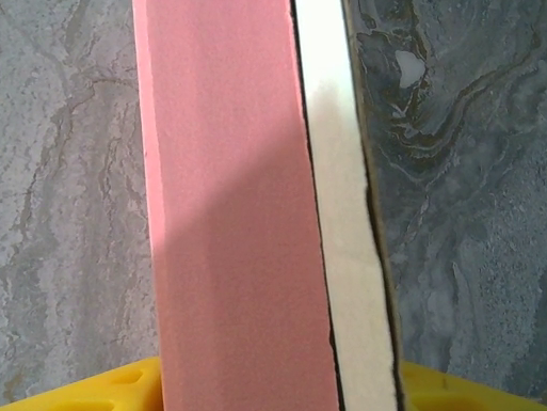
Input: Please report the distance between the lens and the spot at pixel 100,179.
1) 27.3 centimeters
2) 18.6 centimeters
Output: 2
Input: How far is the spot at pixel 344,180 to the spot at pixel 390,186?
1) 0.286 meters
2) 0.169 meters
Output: 2
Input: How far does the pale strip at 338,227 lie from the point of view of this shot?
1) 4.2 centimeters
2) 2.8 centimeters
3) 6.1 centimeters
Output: 3
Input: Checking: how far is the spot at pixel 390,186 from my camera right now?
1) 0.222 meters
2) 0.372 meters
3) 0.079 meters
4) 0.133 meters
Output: 1
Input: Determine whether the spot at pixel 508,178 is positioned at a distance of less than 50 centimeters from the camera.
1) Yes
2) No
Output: 1
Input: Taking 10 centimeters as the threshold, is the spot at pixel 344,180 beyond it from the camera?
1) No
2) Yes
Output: 1
